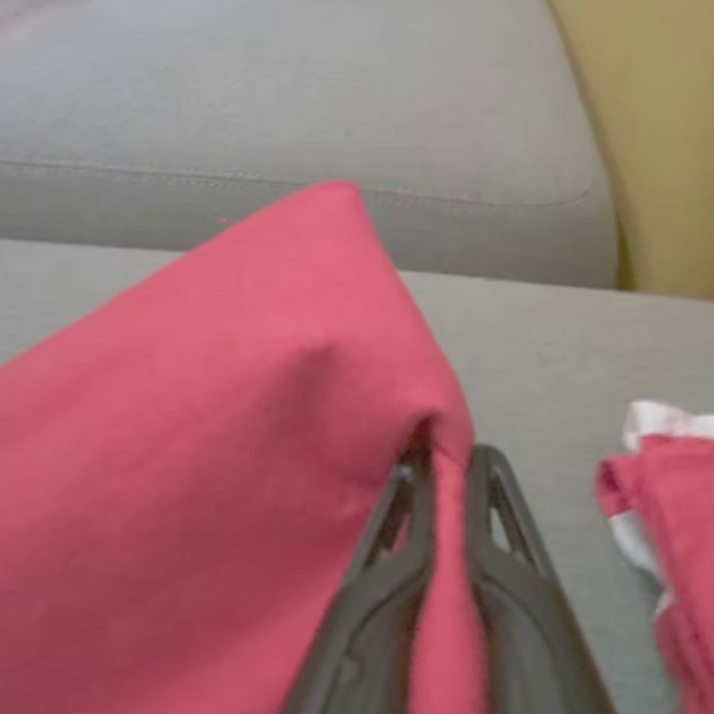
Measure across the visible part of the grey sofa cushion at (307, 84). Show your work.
True size: about 49.5 cm
Edge pixels: (2, 60), (581, 106)
Apparent size = sqrt((581 - 2)^2 + (106 - 60)^2) = 581 px
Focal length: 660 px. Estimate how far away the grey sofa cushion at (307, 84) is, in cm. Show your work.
Distance from the camera = focal length * true size / apparent size = 660 * 49.5 / 581 = 56.2 cm
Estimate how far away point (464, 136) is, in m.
0.498
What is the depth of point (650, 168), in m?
0.530
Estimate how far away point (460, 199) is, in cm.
47.0
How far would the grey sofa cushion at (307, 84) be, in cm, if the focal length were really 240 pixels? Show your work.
Distance from the camera = focal length * true size / apparent size = 240 * 49.5 / 581 = 20.4 cm
